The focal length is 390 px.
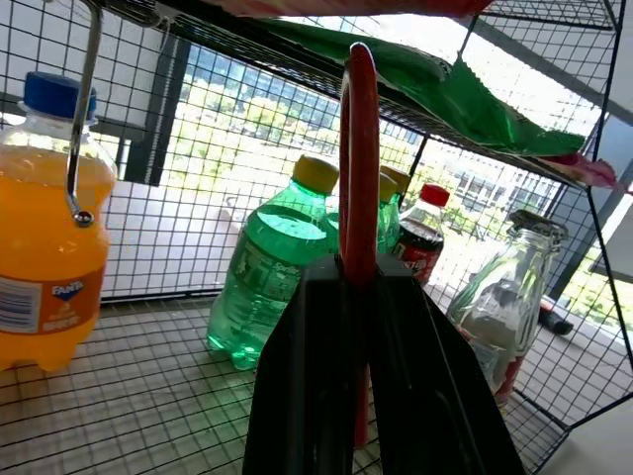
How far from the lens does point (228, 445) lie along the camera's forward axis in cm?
22.7

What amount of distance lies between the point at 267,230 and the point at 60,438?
0.515ft

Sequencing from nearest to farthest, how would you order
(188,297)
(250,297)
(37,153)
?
(37,153), (250,297), (188,297)

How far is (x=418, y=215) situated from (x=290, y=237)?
0.599 ft

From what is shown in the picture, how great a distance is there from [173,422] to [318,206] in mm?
159

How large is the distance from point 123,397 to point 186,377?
4.2 centimetres

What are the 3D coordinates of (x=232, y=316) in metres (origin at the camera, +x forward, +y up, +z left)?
(0.280, -0.056, 0.060)

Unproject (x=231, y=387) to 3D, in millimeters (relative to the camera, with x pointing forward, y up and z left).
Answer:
(270, -104, 59)

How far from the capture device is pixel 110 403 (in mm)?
226

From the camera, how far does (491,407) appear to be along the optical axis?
0.201 feet

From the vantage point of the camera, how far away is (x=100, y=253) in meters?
0.230

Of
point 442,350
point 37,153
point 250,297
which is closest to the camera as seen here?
point 442,350

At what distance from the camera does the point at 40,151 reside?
196 mm

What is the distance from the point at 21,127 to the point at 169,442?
0.184m

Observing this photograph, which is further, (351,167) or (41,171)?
(41,171)

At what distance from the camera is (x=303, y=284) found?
75 mm

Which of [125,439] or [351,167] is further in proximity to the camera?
[125,439]

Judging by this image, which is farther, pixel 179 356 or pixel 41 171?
pixel 179 356

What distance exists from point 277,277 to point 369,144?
19.4cm

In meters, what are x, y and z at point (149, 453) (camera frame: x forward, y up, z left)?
(0.207, -0.116, 0.090)

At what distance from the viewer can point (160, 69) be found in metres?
0.681

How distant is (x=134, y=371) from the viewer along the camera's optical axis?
0.836ft

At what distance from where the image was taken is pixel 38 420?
0.667 feet
